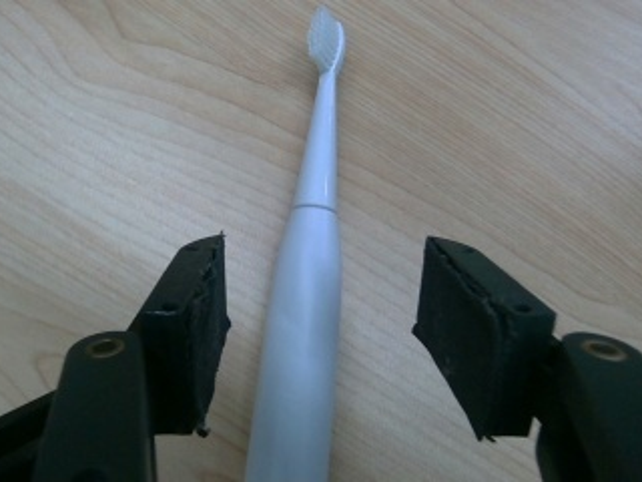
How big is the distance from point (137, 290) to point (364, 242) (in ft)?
0.28

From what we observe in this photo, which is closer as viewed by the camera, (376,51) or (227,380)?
(227,380)

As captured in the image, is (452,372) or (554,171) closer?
(452,372)

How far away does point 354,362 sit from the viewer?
157 mm

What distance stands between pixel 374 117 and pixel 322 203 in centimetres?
5.2

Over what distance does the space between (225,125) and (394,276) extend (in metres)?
0.09

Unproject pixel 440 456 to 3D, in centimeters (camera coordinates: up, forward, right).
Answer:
(-7.5, 15.5, 4.1)

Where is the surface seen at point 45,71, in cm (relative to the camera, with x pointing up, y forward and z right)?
(6.7, 16.3, -10.9)

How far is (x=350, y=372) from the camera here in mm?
156

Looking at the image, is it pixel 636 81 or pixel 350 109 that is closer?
pixel 350 109

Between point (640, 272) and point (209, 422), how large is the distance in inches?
7.05

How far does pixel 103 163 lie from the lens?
0.16 m

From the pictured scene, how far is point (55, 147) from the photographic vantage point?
0.514 feet

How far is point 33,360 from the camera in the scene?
138 mm

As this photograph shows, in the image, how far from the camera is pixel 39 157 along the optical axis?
15.4cm

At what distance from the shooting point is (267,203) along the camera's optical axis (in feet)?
0.54

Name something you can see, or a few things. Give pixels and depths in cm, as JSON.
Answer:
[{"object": "white electric toothbrush", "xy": [324, 121], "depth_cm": 16.6}]

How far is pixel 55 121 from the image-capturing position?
6.26 inches
